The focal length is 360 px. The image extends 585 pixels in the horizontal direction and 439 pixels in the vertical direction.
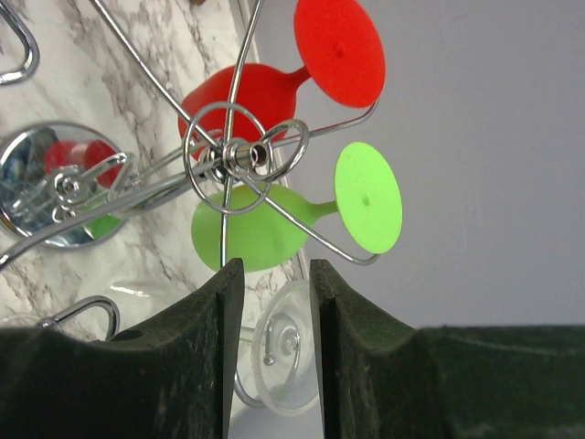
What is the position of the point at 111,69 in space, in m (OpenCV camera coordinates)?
(-0.225, -0.188, 0.440)

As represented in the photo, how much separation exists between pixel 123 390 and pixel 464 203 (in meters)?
0.49

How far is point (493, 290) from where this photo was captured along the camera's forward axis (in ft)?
1.57

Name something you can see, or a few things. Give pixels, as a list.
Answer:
- clear wine glass (289, 355)

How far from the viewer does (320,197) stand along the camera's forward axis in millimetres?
630

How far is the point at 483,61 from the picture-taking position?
40.1cm

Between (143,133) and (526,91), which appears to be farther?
(143,133)

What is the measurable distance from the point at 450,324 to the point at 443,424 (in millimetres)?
570

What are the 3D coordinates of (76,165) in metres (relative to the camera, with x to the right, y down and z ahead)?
(-0.240, -0.062, 0.393)

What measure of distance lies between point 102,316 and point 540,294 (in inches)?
21.23

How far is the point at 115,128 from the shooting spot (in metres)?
0.44

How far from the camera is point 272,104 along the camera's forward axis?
265 mm

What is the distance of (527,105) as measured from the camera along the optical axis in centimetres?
38.7

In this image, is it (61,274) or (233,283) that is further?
(61,274)

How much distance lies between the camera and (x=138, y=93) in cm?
46.4

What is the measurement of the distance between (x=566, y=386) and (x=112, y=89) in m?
0.51

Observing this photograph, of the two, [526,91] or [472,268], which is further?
[472,268]

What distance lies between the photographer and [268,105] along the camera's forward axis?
26.5 centimetres
